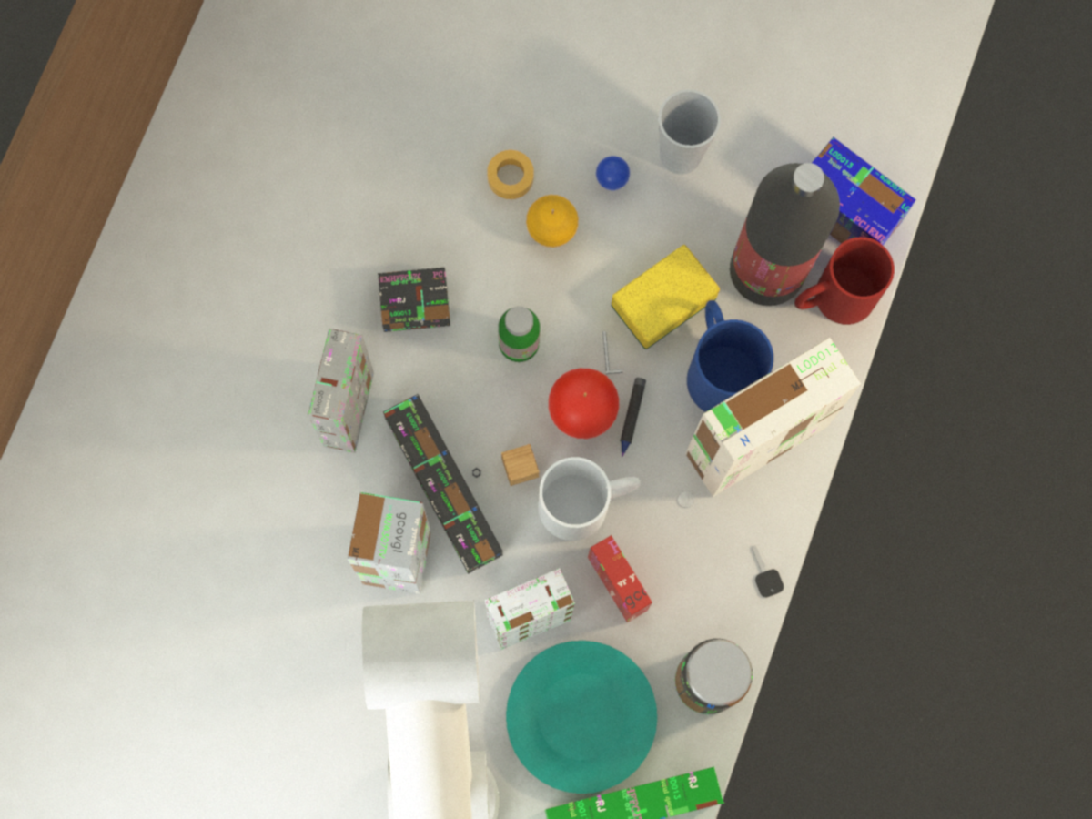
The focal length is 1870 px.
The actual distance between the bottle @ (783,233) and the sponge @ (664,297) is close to 0.23 metres.
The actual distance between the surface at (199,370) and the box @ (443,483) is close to 0.31 metres.
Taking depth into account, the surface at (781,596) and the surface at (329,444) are 0.53 metres apart.
